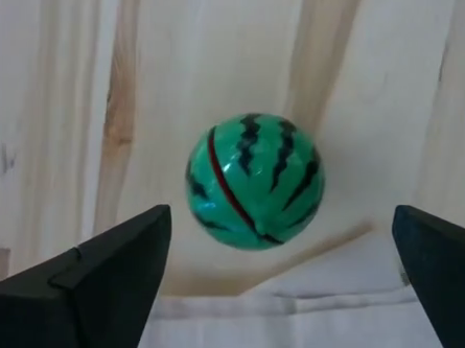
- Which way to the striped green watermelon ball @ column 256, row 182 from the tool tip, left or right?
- left
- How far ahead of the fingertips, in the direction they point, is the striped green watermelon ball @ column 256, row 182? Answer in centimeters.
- 2 cm
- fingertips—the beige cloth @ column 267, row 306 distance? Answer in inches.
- 4 in
